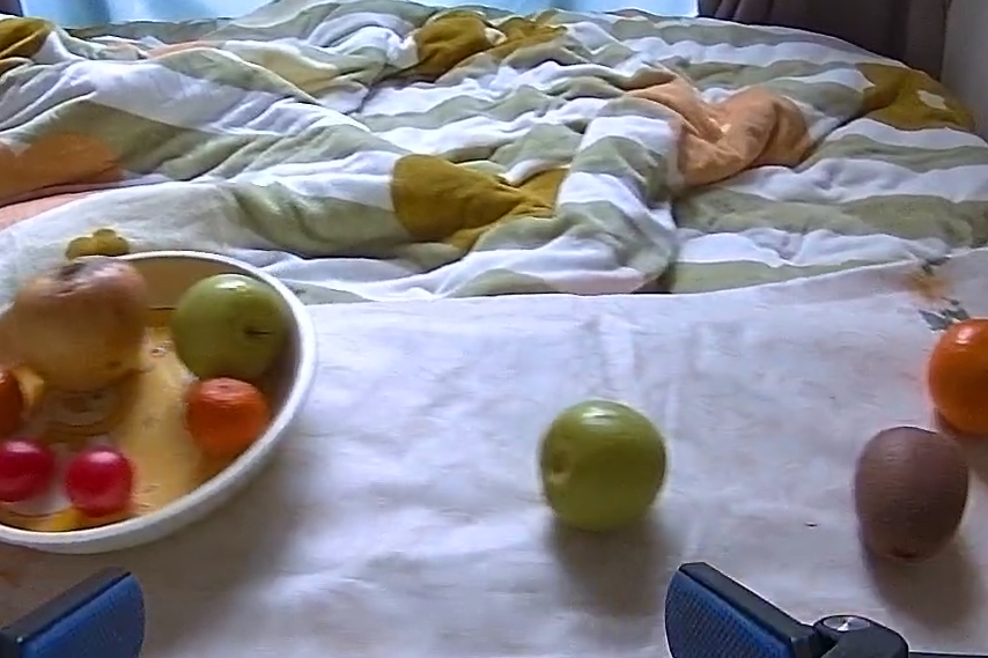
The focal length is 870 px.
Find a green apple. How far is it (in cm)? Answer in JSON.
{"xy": [603, 465], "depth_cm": 32.0}
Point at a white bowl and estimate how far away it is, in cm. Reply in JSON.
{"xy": [288, 412], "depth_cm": 35.5}
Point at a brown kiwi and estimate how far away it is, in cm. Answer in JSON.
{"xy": [909, 492], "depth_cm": 29.9}
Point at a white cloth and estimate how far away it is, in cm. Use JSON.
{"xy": [450, 648], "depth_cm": 30.6}
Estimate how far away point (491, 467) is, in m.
0.371
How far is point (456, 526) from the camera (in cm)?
34.7
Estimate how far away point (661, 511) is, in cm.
34.4
